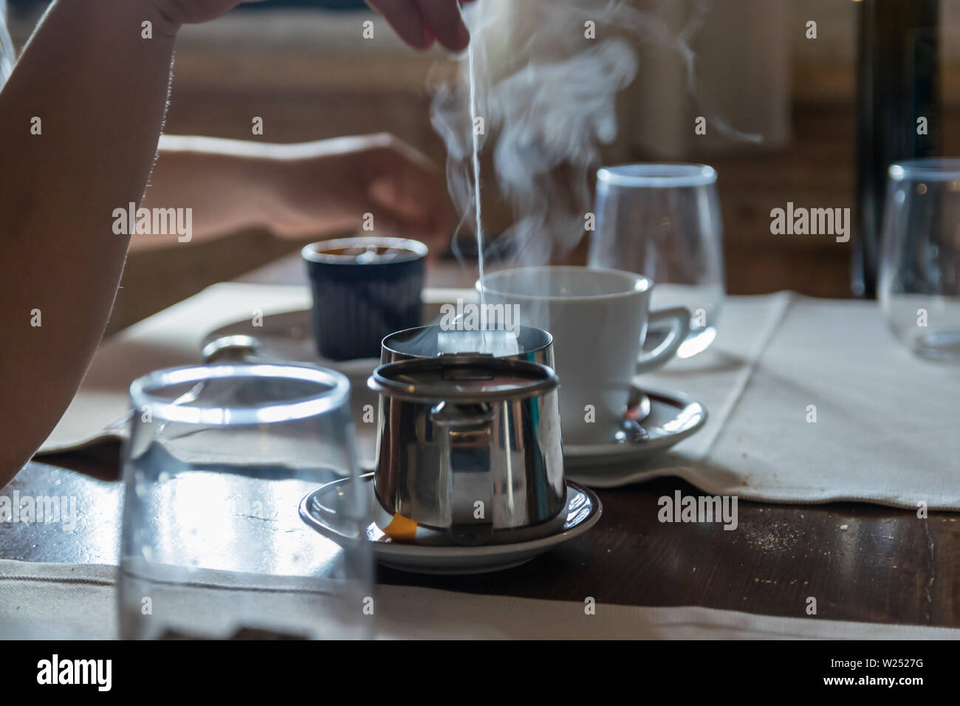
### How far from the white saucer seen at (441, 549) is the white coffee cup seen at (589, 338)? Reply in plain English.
Going straight from the white coffee cup seen at (589, 338) to the white saucer seen at (441, 549) covers 20.6 cm.

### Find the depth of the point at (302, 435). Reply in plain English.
The z-distance from the camera to the point at (302, 435) is 55.7 cm.

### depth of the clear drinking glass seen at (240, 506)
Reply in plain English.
The estimated depth of the clear drinking glass seen at (240, 506) from the camera is 56.4 cm.

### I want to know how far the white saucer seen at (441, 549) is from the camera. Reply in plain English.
The range from the camera to the white saucer seen at (441, 549) is 66.5 cm.

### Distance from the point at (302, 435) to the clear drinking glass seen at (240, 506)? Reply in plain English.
Taking depth into account, the clear drinking glass seen at (240, 506) and the point at (302, 435) are 3.6 cm apart.

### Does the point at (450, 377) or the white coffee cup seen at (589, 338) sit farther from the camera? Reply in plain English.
From the camera's viewpoint, the farther of the point at (450, 377) and the white coffee cup seen at (589, 338) is the white coffee cup seen at (589, 338).

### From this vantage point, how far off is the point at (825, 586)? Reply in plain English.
Measured from the camera, the point at (825, 586) is 68.1 cm away.

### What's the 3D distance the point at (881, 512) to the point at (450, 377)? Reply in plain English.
The distance of the point at (881, 512) from the point at (450, 377) is about 23.9 cm.

